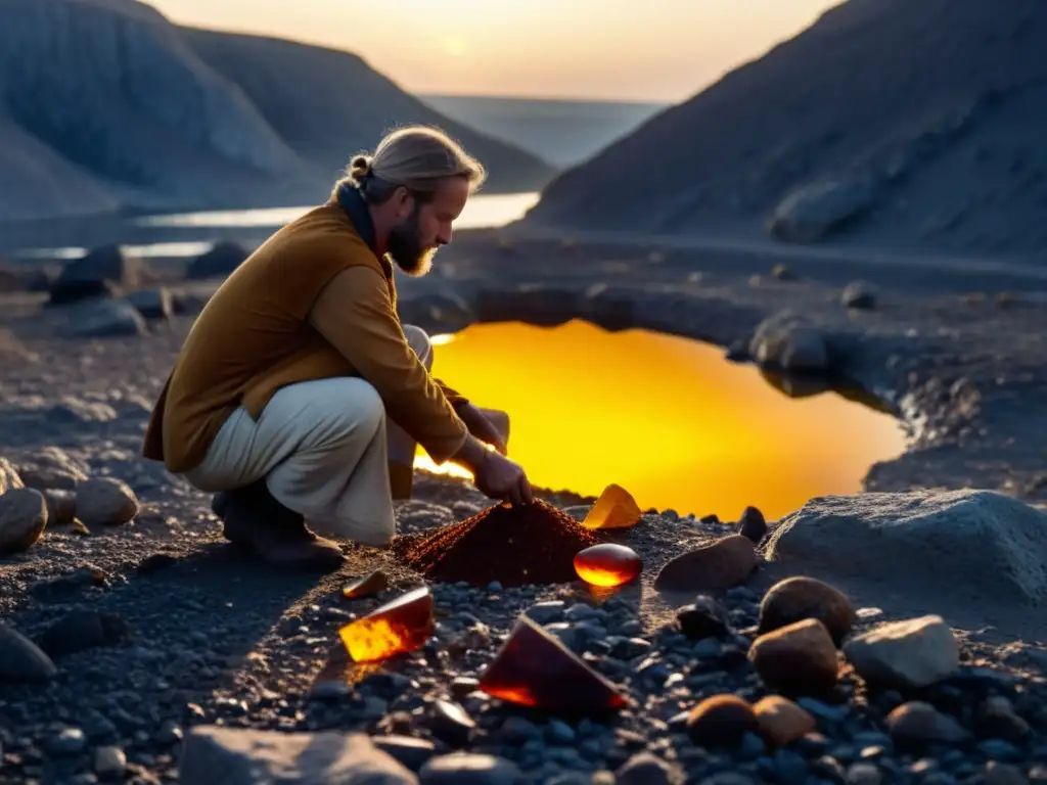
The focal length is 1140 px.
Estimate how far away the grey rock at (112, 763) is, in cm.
216.8
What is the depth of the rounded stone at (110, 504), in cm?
430.5
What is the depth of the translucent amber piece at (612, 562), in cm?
302.7
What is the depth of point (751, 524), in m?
3.56
